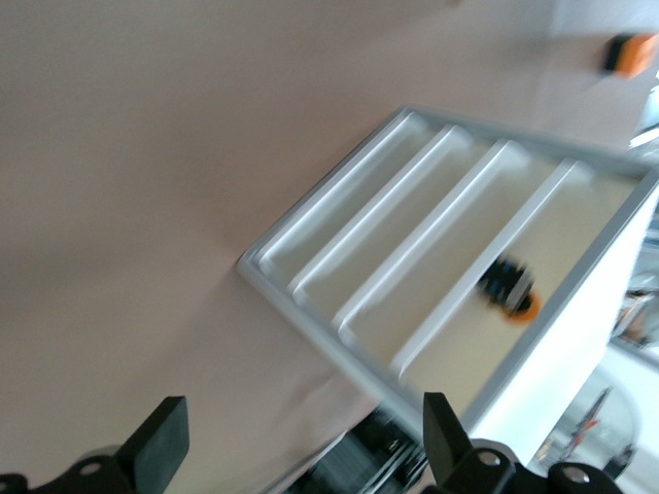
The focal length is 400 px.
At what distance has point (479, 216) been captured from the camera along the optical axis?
37.5cm

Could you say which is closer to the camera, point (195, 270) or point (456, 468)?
point (456, 468)

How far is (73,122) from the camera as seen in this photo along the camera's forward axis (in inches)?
11.29

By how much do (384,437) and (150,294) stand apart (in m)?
0.605

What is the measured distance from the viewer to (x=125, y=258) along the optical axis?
354 mm

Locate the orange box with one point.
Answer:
[629, 53]

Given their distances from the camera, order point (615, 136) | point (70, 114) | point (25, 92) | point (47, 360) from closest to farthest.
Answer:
point (25, 92) < point (70, 114) < point (47, 360) < point (615, 136)

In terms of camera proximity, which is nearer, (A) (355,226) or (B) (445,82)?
(A) (355,226)

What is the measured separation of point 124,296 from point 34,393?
111 millimetres

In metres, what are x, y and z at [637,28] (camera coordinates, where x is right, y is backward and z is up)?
(0.683, -0.889, 0.500)

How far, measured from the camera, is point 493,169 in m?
0.397

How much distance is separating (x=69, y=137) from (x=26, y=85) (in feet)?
0.128

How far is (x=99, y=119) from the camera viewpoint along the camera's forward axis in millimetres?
296

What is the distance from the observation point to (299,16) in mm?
363

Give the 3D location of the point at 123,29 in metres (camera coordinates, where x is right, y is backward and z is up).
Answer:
(-0.150, -0.282, 0.159)

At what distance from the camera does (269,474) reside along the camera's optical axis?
0.677m

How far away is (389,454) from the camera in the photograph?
2.570 feet

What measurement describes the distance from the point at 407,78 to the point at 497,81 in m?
0.219
